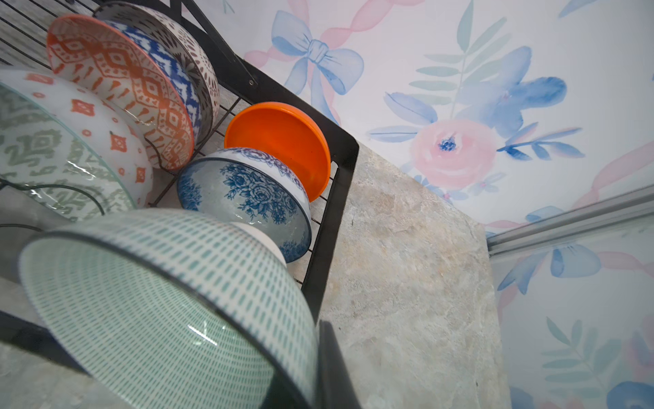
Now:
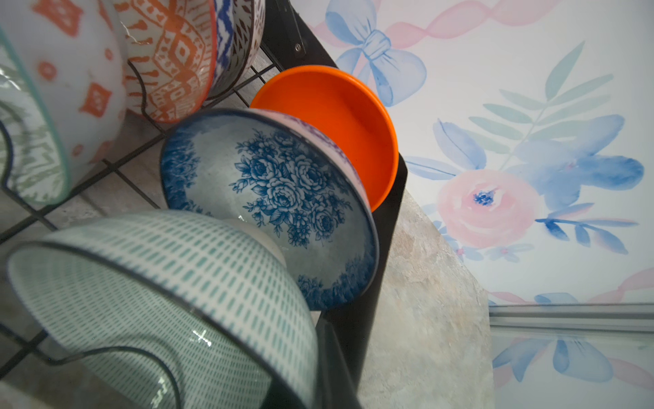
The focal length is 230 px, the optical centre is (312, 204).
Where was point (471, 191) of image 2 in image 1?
[435, 142]
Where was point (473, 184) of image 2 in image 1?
[434, 136]
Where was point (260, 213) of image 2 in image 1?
[250, 209]
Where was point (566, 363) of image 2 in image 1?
[561, 267]
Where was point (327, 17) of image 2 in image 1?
[273, 42]
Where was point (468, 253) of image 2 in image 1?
[454, 195]
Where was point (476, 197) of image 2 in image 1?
[441, 146]
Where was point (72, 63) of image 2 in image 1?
[128, 163]
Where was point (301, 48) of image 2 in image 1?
[253, 82]
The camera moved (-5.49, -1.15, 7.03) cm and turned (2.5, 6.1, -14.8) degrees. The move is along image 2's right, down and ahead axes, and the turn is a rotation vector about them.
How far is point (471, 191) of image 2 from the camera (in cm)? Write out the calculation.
Same point in image 1: (435, 142)
Lens distortion: small
Corrected for the turn = (435, 142) rotated by (-2.5, -6.1, 14.8) degrees = (414, 184)
Parallax in x = 414 − 471 = -57 px
Pixels from centre = 414 − 312 = 102 px
Depth = (focal length × move right − pixels from centre × move ahead) ÷ parallax = (230 × (-5.49) − 102 × 7.03) ÷ (-57) = (-1262.7 − 717.06) ÷ (-57) = -1979.76 ÷ (-57) = 34.7 cm
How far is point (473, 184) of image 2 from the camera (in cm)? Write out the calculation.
Same point in image 1: (434, 136)
Lens distortion: small
Corrected for the turn = (434, 136) rotated by (-2.5, -6.1, 14.8) degrees = (415, 178)
Parallax in x = 415 − 473 = -58 px
Pixels from centre = 415 − 312 = 103 px
Depth = (focal length × move right − pixels from centre × move ahead) ÷ parallax = (230 × (-5.49) − 103 × 7.03) ÷ (-58) = (-1262.7 − 724.09) ÷ (-58) = -1986.79 ÷ (-58) = 34.3 cm
